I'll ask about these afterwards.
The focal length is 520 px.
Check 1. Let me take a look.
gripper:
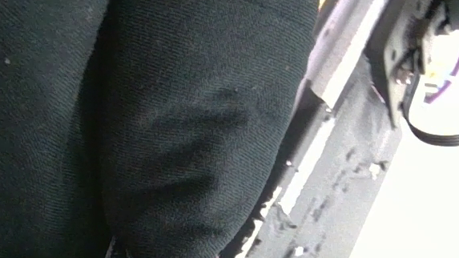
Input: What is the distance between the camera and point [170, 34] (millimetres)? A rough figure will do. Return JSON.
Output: {"result_mm": 118}
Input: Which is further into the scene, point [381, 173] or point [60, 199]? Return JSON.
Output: {"result": "point [381, 173]"}
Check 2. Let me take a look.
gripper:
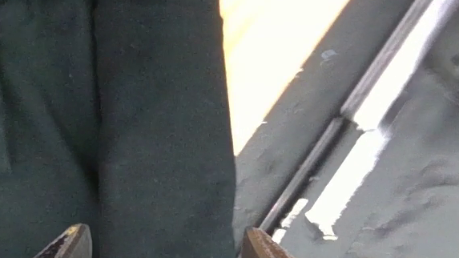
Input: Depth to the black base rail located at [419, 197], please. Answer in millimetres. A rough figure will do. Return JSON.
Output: {"result_mm": 284}
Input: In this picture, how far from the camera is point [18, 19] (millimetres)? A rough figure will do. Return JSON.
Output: {"result_mm": 218}
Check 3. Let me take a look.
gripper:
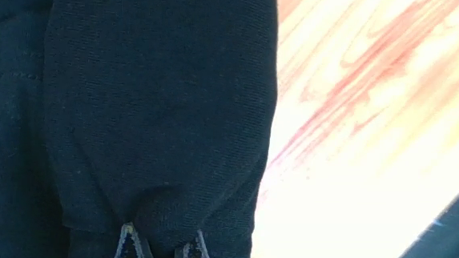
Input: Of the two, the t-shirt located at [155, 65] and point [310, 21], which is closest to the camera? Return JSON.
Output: {"result": "t-shirt located at [155, 65]"}
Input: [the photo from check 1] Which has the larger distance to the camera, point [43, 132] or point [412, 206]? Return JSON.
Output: {"result": "point [412, 206]"}
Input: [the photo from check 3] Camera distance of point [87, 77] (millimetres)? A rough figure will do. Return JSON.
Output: {"result_mm": 151}
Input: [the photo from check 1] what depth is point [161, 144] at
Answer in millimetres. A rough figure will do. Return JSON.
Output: {"result_mm": 119}
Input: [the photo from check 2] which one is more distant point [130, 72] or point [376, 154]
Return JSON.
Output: {"result": "point [376, 154]"}
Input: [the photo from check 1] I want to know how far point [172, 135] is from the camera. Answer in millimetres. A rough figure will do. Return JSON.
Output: {"result_mm": 120}
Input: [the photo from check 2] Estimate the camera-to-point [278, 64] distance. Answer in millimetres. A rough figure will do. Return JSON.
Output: {"result_mm": 270}
